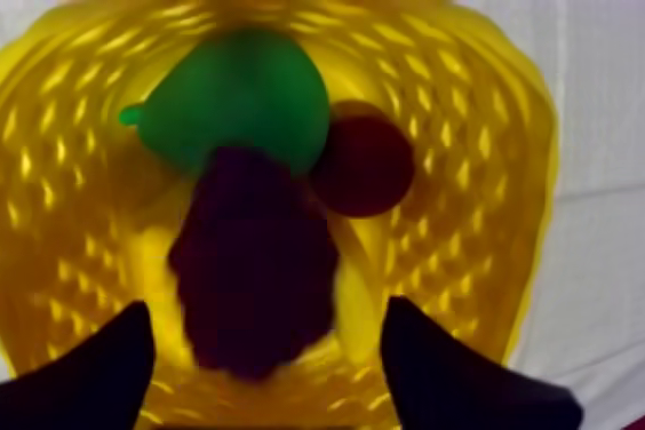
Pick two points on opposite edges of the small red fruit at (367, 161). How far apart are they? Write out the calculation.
Actual size ≈ 4.7 cm
Opposite edges: (345, 215), (386, 118)
Size in pixels = √((386 − 345)² + (215 − 118)²) = 105 px
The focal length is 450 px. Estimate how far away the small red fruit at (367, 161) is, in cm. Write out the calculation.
Distance from the camera = focal length × actual size / size in pixels = 450 × 4.7 / 105 = 20.1 cm
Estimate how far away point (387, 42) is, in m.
0.159
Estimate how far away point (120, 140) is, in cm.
18.4
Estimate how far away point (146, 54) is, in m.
0.164
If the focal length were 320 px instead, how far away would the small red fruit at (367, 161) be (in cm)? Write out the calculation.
Distance from the camera = focal length × actual size / size in pixels = 320 × 4.7 / 105 = 14.3 cm
